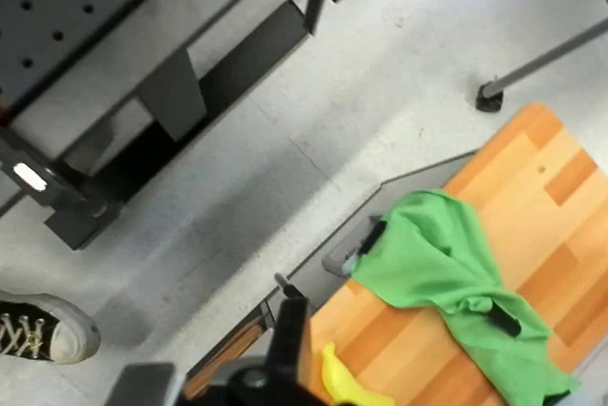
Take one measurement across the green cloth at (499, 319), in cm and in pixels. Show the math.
True span ~ 26.0 cm
Opposite edges: (384, 217), (575, 387)
Span in pixels = sqrt((575 - 384)**2 + (387 - 217)**2) = 256 px
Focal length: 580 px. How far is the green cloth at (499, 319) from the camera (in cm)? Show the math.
Depth = focal length * true span / span in pixels = 580 * 26.0 / 256 = 58.9 cm
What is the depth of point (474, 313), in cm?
57.5
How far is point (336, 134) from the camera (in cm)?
115.2
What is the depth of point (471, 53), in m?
1.202
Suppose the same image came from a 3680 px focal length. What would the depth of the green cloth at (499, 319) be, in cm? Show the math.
Depth = focal length * true span / span in pixels = 3680 * 26.0 / 256 = 373.8 cm
